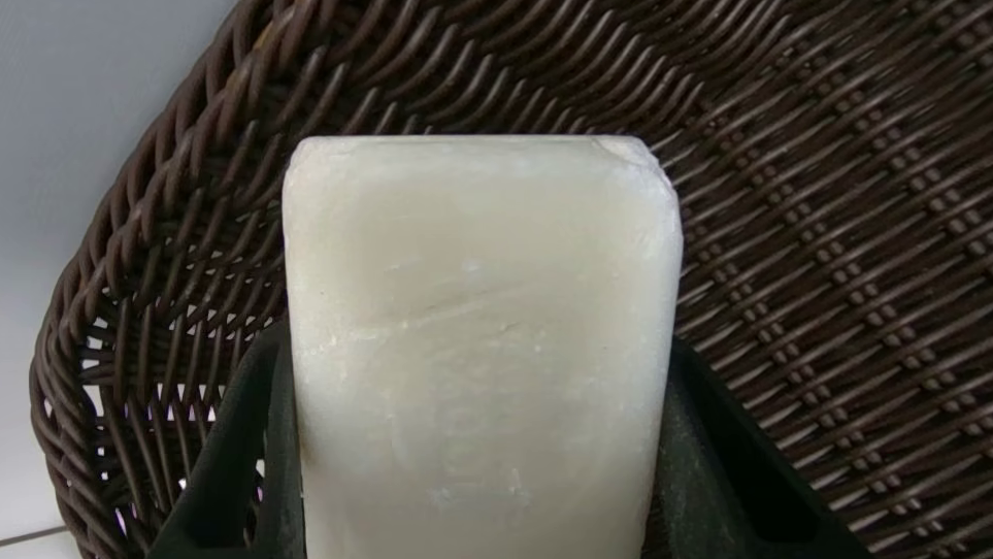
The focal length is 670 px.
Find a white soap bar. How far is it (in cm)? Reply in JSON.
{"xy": [487, 245], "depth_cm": 10.0}
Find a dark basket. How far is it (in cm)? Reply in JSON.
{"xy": [858, 122], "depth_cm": 14.8}
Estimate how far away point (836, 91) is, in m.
0.15
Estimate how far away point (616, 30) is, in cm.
14.0
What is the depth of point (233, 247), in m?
0.16
